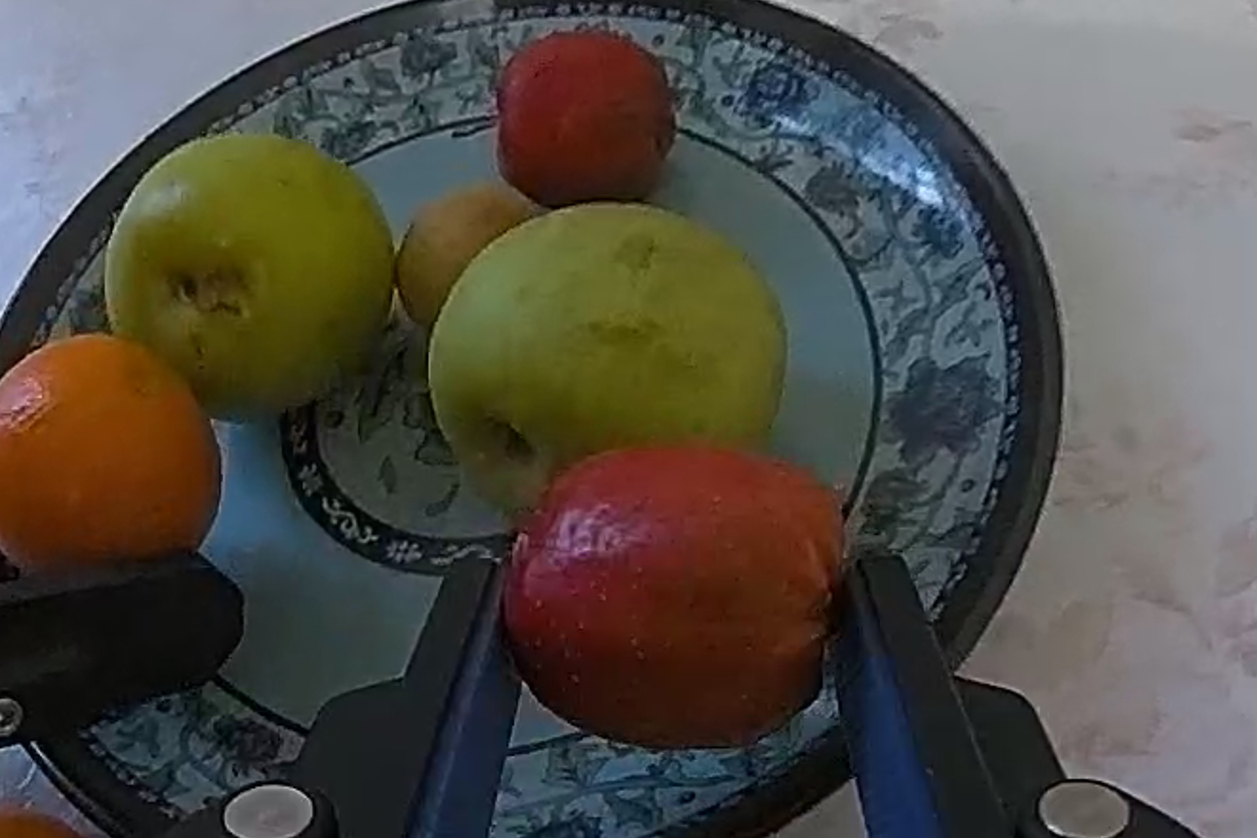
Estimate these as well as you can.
Q: If a scanner read this picture from top to bottom, which of the red apple or the small red fruit at [583, 113] would get scanned last?
A: the red apple
Q: Compared with the red apple, does the small red fruit at [583, 113] have more room between it and the photo's top edge?
A: no
Q: If the arm drove the camera straight at either of the small red fruit at [583, 113] or the red apple at the same speed, which would leave less time to stop before impact?
A: the red apple
